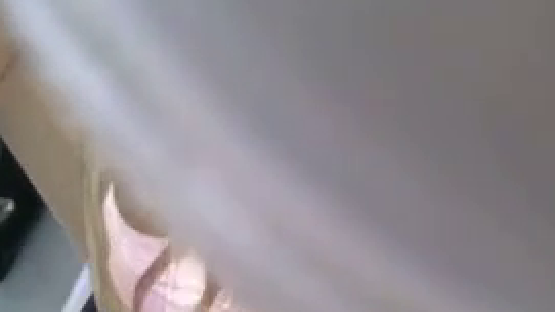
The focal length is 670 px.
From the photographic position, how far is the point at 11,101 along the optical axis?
1.819ft

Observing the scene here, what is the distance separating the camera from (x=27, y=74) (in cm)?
55.4

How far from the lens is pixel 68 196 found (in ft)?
1.498

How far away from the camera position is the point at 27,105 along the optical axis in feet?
1.752

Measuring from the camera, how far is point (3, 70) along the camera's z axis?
0.573m
